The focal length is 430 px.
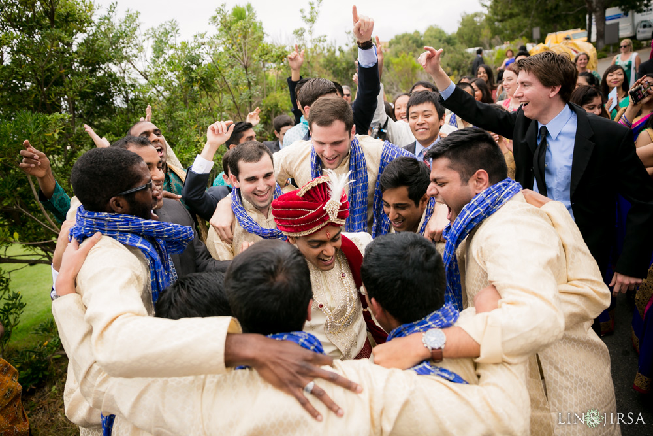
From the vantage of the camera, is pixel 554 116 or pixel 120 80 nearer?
pixel 554 116

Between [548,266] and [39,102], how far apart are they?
4.83 m

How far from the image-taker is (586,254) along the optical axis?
2039 mm

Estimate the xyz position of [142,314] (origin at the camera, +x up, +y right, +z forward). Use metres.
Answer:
(-0.37, -0.72, 1.68)

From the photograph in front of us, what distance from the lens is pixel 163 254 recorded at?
2.36 m

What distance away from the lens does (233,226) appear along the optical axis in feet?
9.89

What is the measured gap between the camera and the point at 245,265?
5.18 ft

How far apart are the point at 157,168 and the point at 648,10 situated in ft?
102

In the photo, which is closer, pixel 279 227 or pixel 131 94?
pixel 279 227

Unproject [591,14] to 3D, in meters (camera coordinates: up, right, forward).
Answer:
(11.69, 15.27, 24.89)

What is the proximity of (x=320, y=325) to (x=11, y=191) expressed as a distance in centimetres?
332

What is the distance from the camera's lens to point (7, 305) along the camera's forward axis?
397 cm

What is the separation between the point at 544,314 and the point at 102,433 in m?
2.20

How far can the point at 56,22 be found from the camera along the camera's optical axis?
14.3ft

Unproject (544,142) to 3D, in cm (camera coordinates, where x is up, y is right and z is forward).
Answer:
(56, 160, 317)

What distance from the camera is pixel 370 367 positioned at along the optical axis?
158cm

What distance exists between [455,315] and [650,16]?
1223 inches

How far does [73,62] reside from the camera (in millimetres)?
4582

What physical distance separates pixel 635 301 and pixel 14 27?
600cm

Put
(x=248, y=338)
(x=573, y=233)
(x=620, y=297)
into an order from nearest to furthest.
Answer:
(x=248, y=338) < (x=573, y=233) < (x=620, y=297)

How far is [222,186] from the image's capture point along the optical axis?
402 centimetres

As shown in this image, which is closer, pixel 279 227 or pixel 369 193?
pixel 279 227

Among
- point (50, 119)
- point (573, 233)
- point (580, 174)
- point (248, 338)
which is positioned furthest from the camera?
point (50, 119)
